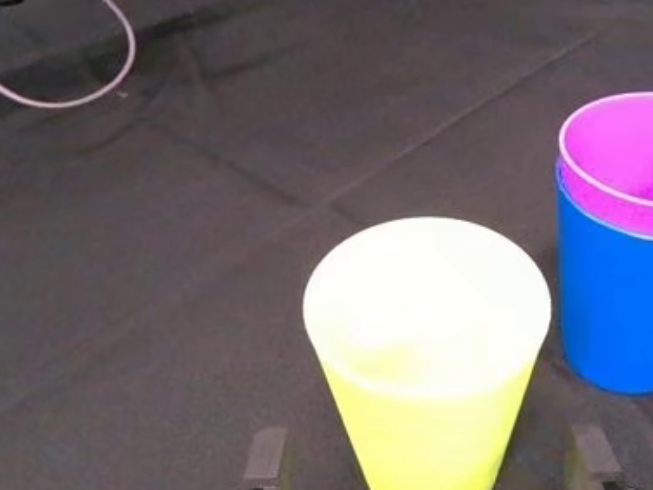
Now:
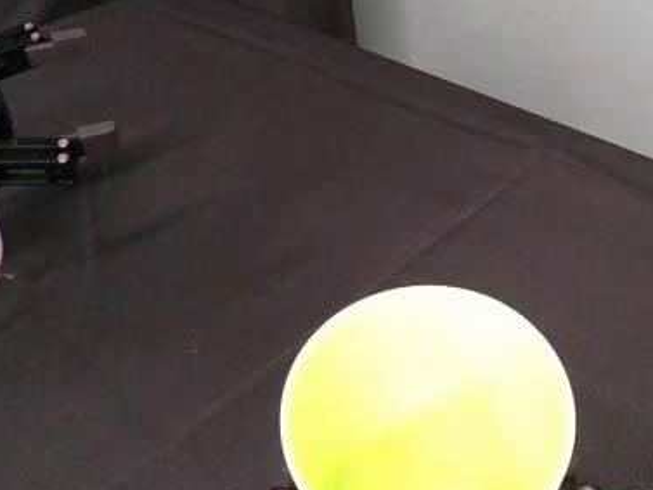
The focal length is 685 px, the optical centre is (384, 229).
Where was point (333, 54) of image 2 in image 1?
out of view
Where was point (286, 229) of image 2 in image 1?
[388, 62]
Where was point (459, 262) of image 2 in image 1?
[562, 84]
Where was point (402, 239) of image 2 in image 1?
[503, 69]
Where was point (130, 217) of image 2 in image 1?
[230, 54]
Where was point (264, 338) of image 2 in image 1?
[386, 136]
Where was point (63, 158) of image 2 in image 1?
out of view
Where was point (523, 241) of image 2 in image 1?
[620, 70]
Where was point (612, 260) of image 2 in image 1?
out of view
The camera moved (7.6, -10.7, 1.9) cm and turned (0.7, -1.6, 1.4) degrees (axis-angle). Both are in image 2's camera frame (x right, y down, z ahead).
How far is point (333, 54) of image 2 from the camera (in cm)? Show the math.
In image 1: out of view, so can't triangulate
Estimated depth ≈ 63.5 cm
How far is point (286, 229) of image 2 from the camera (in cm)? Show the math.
In image 1: (388, 62)
Lens distortion: small
With the camera's turn undone = (388, 62) rotated by (-0.7, 1.6, -1.4) degrees = (403, 70)
Disparity in y = 70 − 229 = -159 px
Pixels from centre = 70 − 229 = -159 px
Depth = (focal length × move down − pixels from centre × move ahead) ÷ disparity = (685 × (-10.7) − (-159) × 1.9) ÷ (-159) = (-7329.5 − (-302.1)) ÷ (-159) = -7027.4 ÷ (-159) = 44.2 cm
